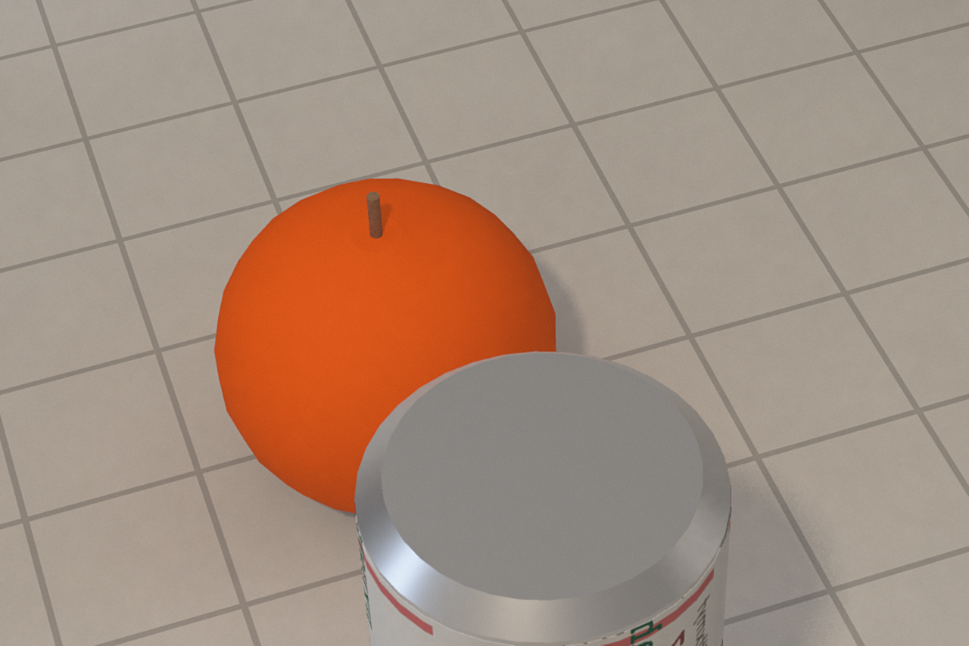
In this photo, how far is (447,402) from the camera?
349mm

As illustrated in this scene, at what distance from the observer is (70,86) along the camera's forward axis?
1.984 feet

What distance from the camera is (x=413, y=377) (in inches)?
18.22

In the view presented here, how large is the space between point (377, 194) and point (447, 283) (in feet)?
0.071

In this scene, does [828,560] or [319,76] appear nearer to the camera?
[828,560]

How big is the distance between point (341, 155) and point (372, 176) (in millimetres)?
11

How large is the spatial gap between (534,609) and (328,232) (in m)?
0.165

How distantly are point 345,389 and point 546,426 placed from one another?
0.123m

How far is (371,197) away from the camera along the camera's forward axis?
1.527 ft

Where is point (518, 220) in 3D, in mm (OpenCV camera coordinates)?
(8, -24, 566)

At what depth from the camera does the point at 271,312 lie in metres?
0.470

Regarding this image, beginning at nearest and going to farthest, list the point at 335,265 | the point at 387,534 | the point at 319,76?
the point at 387,534 < the point at 335,265 < the point at 319,76

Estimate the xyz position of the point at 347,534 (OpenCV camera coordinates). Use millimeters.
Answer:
(-28, 44, 504)

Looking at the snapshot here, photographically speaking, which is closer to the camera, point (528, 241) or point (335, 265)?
point (335, 265)

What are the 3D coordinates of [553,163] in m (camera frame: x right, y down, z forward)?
(0.017, -0.038, 0.580)

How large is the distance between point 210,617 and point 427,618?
0.556 ft

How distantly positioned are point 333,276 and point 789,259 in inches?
5.19

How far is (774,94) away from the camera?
594mm

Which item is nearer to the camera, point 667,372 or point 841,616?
point 841,616

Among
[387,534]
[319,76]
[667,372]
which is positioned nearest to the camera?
[387,534]

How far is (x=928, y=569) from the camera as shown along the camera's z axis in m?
0.493

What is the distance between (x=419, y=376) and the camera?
0.463 m

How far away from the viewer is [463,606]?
32.6 centimetres
